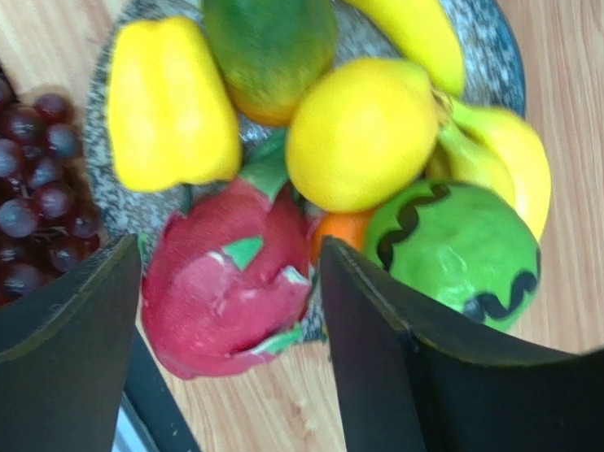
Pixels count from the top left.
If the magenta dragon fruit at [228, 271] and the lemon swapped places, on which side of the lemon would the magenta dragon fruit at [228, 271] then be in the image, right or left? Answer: right
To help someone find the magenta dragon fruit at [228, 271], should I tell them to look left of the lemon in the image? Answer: yes
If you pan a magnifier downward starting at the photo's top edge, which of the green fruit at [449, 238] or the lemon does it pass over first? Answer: the lemon
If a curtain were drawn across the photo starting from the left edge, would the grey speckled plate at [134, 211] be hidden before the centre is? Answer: yes
